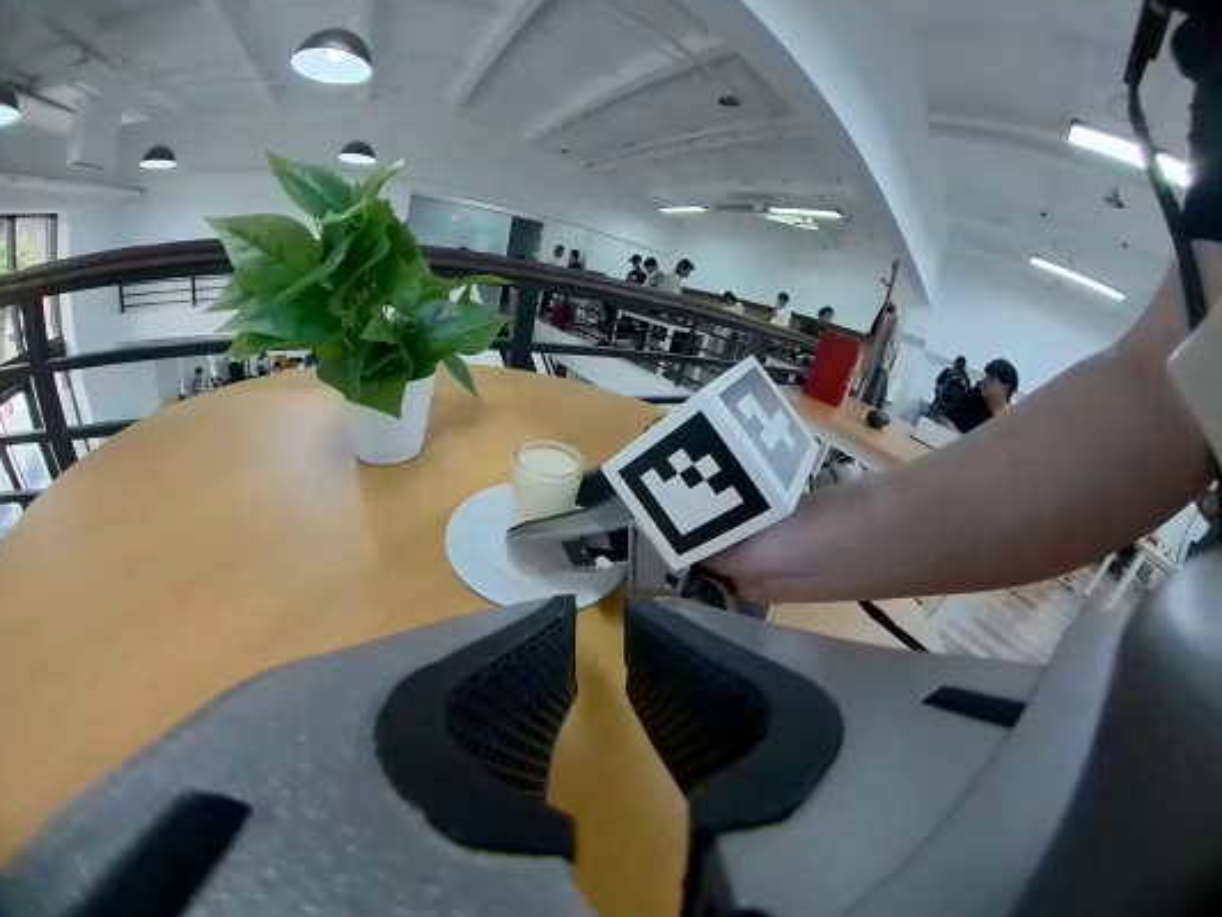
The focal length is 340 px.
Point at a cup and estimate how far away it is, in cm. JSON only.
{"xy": [546, 475], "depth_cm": 24.4}
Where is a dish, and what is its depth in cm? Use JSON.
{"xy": [471, 546], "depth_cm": 25.6}
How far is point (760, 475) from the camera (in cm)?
13.1
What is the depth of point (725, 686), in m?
0.063
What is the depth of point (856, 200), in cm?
353.9
